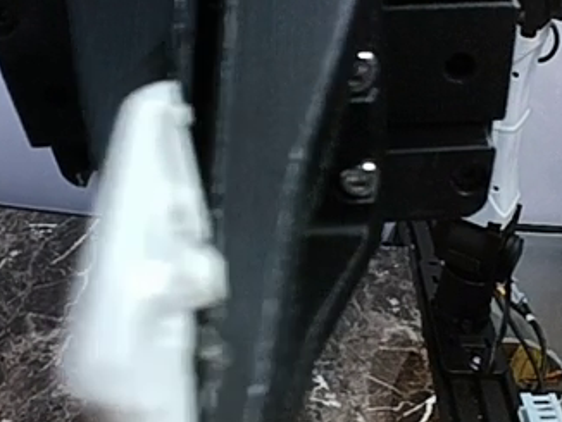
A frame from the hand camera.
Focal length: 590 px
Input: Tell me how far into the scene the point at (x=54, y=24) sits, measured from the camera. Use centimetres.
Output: 9.6
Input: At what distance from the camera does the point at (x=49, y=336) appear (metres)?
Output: 0.559
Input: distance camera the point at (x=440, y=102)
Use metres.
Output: 0.110
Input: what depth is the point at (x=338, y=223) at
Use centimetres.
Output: 10.1
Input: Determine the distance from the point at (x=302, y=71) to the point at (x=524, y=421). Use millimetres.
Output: 534
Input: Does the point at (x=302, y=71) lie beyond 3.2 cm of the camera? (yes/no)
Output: Yes.
